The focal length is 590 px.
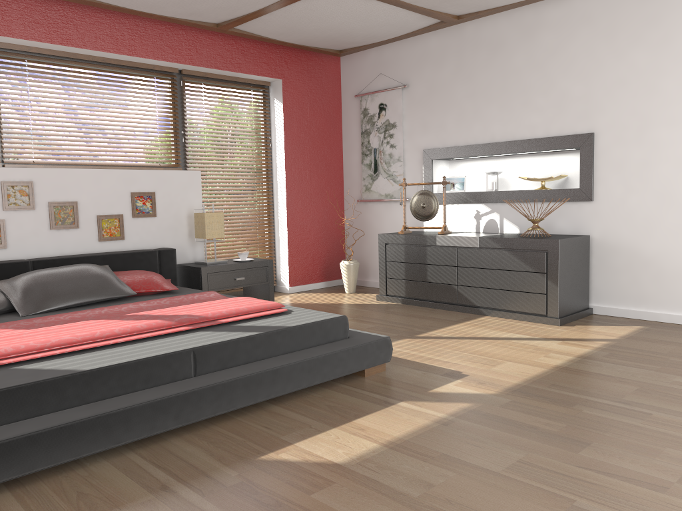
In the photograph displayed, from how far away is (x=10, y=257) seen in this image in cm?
408

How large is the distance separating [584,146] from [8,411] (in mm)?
4078

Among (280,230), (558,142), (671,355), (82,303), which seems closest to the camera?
(671,355)

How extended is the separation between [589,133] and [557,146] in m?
0.26

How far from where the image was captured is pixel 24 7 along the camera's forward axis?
4146 millimetres

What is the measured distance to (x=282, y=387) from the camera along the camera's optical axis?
2641 millimetres

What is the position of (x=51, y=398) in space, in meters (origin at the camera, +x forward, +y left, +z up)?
(2.11, 1.03, -0.51)

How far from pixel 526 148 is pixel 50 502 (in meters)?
4.15

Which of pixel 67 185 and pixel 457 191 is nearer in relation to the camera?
pixel 67 185

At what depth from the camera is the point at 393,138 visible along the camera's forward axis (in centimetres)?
580

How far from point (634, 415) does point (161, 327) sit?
210 centimetres

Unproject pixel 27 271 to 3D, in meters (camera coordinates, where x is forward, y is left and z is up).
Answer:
(3.98, 2.11, -0.11)

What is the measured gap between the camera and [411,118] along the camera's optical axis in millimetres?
5639

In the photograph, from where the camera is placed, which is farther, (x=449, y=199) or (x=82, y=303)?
(x=449, y=199)

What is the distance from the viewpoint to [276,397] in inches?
109

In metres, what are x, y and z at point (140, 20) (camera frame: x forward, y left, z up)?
(4.73, 1.60, 1.88)

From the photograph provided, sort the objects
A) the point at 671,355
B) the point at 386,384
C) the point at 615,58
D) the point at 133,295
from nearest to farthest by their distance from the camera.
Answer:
the point at 386,384 → the point at 671,355 → the point at 133,295 → the point at 615,58

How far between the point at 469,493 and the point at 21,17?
13.9 ft

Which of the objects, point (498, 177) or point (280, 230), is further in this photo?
point (280, 230)

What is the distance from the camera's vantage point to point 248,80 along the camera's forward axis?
5.65 m

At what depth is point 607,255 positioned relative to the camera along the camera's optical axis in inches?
174

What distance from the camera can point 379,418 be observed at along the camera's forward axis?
2.47 m

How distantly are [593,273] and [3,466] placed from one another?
402cm
